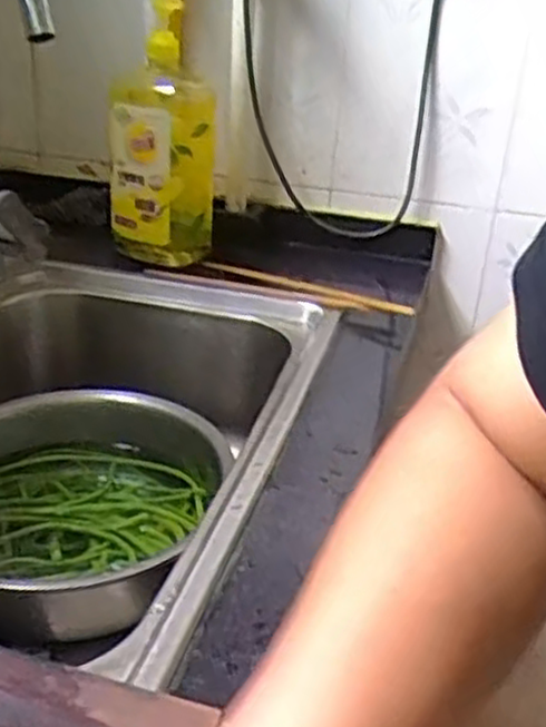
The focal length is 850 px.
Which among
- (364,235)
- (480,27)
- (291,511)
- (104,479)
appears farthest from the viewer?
(364,235)

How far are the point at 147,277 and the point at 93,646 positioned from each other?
41.1 centimetres

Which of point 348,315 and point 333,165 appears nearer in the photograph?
point 348,315

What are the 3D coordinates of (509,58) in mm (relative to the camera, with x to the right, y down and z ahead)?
(257, -332, 944)

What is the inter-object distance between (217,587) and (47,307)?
509 millimetres

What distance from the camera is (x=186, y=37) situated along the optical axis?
0.941 metres

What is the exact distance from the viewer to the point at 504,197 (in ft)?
3.225

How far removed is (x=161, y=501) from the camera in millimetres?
790

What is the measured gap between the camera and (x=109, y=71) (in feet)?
3.594

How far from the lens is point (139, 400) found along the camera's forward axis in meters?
0.879

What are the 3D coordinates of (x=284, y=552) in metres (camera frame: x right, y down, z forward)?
(0.007, 0.118, 0.529)

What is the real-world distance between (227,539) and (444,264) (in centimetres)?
58.6

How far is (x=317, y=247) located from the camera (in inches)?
40.18

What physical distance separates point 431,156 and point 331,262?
16.6 cm

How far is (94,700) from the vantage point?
376 millimetres

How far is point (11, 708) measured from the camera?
1.216 ft

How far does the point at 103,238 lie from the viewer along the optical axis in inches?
40.01

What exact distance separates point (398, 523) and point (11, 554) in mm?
501

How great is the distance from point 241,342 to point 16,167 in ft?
1.600

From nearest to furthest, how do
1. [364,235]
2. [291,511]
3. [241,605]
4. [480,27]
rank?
[241,605] → [291,511] → [480,27] → [364,235]

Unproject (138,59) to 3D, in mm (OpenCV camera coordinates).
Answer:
(-173, -392, 1110)

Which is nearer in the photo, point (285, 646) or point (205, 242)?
point (285, 646)
